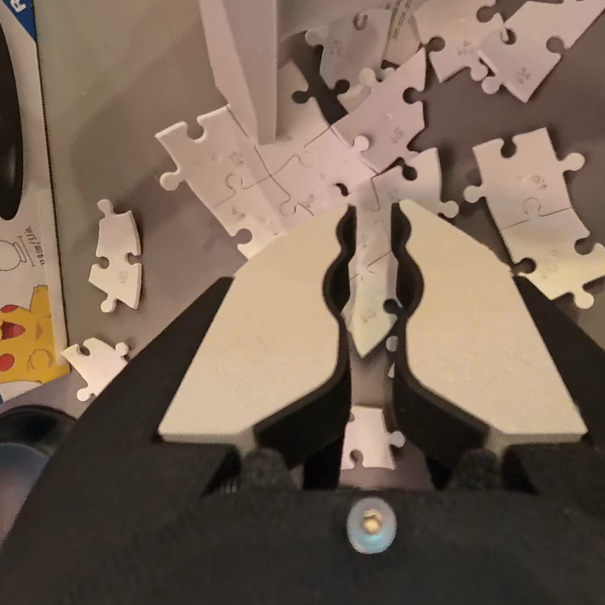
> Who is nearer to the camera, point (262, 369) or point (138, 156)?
The nearer one is point (262, 369).
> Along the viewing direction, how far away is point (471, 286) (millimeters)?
It's 86 millimetres away.
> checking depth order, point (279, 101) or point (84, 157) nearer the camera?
Point (279, 101) is in front.
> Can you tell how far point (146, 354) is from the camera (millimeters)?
Close to 84 millimetres.
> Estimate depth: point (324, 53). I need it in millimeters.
139 millimetres from the camera.
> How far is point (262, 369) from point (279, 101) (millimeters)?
About 100 millimetres.
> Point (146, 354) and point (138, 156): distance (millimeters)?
The distance is about 124 millimetres.
